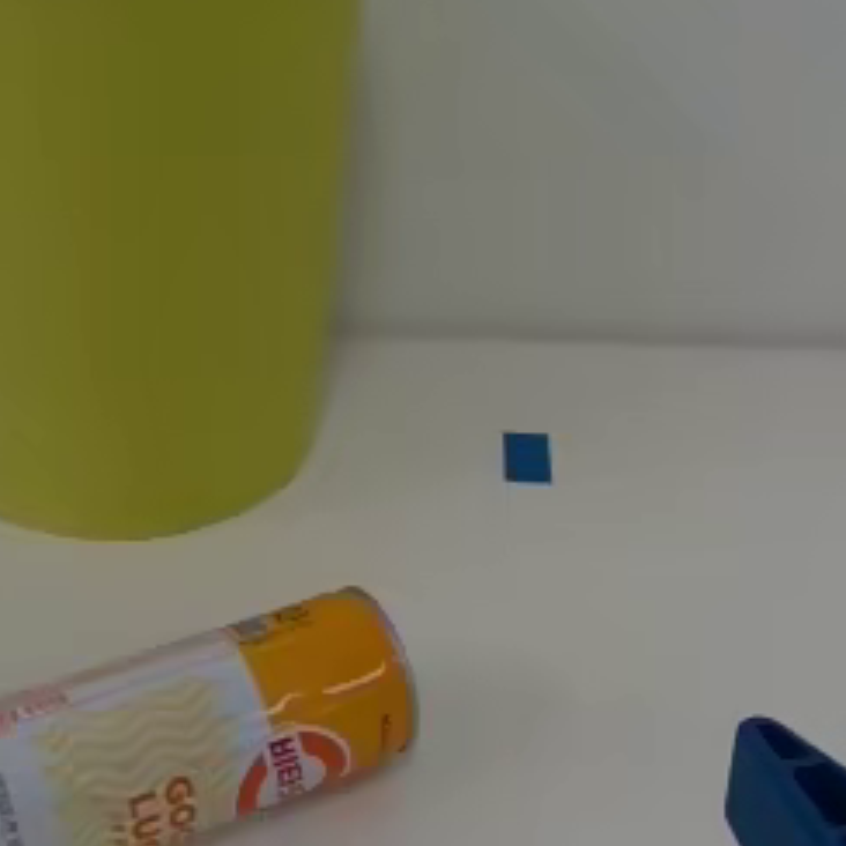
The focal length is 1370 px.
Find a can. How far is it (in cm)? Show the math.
Location: (182, 743)
Edges: (143, 652), (204, 836)
Size in pixels = sqrt((204 - 143)^2 + (836 - 652)^2) = 194 px
Actual size: about 5.3 cm
Distance = focal length * actual size / size in pixels = 1370 * 5.3 / 194 = 37.4 cm
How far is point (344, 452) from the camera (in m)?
0.572
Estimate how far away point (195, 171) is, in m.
0.442
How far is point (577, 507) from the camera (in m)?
0.532
